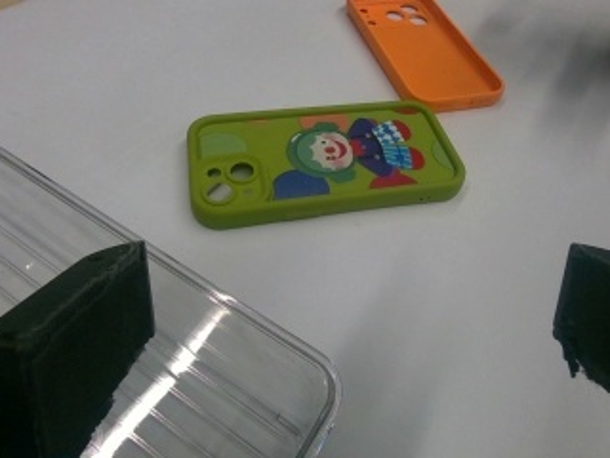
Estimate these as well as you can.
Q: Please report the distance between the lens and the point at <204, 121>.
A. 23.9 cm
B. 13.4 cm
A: A
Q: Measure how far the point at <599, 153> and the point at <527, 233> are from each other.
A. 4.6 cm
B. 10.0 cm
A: B
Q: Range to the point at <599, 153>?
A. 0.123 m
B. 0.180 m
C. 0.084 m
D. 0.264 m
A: D
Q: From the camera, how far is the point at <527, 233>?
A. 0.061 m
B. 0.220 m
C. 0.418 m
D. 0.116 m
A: B
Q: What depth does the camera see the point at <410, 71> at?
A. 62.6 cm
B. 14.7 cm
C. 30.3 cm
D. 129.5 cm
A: C
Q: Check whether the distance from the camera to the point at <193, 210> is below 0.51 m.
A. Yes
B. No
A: A
